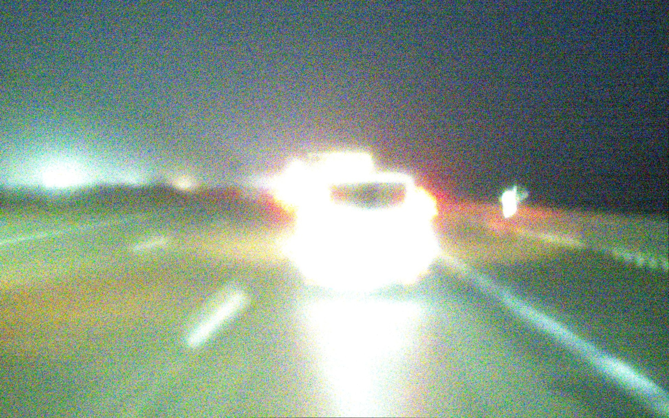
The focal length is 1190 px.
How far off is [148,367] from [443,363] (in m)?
2.67

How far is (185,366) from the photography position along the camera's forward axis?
10467mm

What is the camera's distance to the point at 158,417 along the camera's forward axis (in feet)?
26.5

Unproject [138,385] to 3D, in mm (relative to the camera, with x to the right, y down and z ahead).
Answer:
(-1533, 1419, 9425)

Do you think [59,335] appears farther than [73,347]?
Yes

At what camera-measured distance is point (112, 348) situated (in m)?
11.3

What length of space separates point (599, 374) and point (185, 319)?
5.62 meters

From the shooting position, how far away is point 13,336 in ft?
40.4

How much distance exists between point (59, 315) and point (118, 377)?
16.2 ft

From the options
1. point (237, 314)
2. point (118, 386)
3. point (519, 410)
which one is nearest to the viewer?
point (519, 410)

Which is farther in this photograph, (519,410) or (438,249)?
(438,249)

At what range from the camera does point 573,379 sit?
994 cm

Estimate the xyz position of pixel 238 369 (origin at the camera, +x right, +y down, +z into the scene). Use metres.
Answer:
(-0.80, 1.40, 10.17)

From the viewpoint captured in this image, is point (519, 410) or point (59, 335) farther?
point (59, 335)

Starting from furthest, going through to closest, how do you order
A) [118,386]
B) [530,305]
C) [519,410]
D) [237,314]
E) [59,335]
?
[530,305] > [237,314] > [59,335] > [118,386] > [519,410]

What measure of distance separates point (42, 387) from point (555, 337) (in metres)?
5.99

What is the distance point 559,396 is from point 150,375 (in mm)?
3329

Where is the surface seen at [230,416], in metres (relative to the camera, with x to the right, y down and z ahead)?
(-0.69, 1.44, 8.14)

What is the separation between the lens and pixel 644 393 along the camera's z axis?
30.1ft

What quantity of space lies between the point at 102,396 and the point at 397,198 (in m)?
7.58

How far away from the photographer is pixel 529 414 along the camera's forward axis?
8.34m

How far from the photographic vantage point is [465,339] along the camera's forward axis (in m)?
12.7

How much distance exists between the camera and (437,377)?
10.0 m
